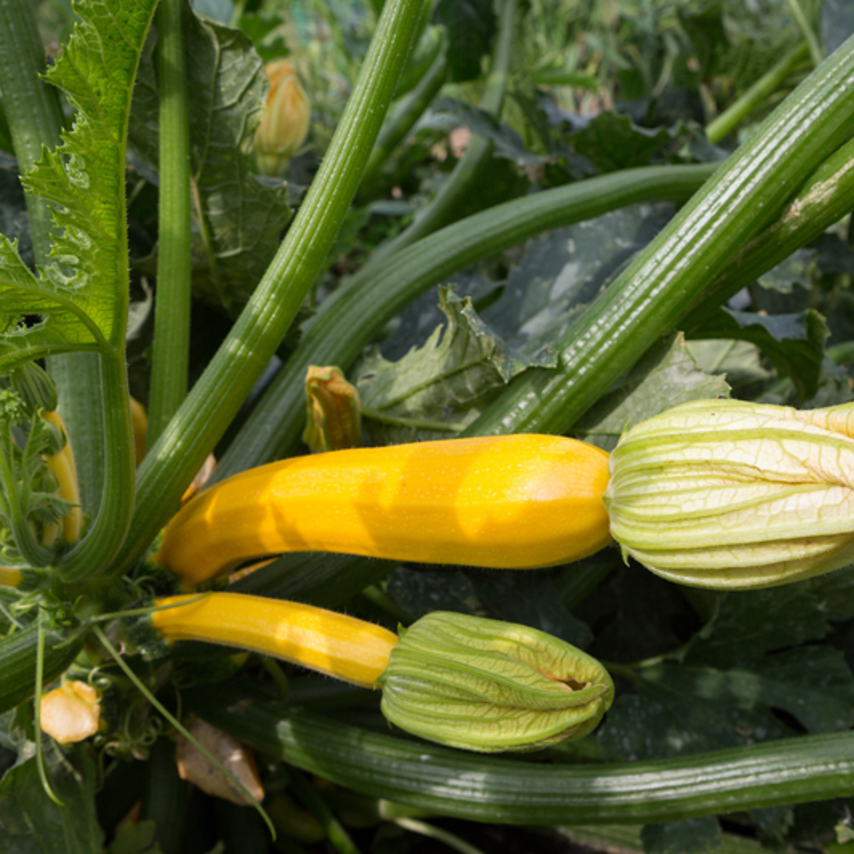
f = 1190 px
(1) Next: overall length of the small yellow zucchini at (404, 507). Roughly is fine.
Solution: 13 cm
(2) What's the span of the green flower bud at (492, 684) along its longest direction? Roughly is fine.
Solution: 6 cm
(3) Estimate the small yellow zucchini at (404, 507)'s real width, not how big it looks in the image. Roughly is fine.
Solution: 3 cm
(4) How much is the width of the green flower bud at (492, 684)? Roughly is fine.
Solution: 4 cm
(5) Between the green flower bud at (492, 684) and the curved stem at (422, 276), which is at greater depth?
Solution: The curved stem
